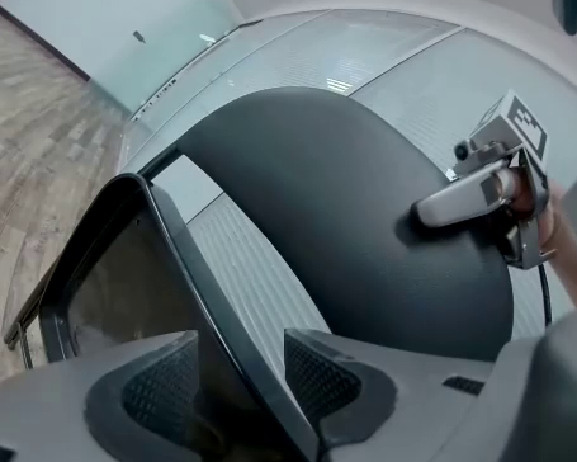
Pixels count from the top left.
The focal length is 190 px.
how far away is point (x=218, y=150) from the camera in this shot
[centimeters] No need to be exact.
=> 19 centimeters
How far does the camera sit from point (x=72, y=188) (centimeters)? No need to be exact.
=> 66 centimeters
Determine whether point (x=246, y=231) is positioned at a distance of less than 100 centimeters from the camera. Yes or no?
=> yes
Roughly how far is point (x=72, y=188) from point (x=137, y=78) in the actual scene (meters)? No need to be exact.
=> 2.52 meters
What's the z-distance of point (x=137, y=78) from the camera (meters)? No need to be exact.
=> 1.82 meters
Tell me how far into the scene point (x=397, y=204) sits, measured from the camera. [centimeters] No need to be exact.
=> 17 centimeters
